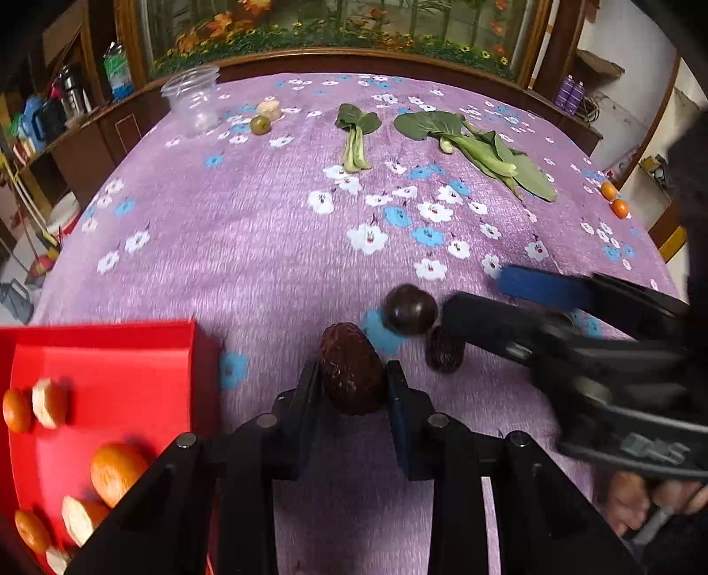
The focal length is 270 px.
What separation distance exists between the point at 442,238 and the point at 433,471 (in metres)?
0.158

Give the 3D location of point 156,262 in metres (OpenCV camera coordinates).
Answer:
(-0.142, -0.025, 0.159)

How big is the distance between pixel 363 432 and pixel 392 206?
0.512 feet

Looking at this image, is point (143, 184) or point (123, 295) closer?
point (123, 295)

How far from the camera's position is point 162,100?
74.0 centimetres

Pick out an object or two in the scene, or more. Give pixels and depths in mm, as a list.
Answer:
- wrinkled dark-brown oval date (351, 369): 110 mm
- purple flowered tablecloth (265, 247): 169 mm
- red plastic tray (132, 349): 118 mm

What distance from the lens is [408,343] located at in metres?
0.144

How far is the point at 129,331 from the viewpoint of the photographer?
3.99 inches

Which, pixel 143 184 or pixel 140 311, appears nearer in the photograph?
pixel 140 311

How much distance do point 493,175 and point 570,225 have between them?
106 millimetres

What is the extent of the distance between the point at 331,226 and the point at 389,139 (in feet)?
0.509

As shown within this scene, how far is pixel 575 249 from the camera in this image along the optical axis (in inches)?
7.96

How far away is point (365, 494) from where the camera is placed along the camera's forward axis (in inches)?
4.03

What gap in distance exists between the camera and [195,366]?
0.098 metres

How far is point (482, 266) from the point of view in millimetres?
176

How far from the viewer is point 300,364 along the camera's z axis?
0.134 m

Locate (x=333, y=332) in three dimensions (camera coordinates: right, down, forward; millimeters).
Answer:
(-9, 16, 124)

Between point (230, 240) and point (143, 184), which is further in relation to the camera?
point (143, 184)
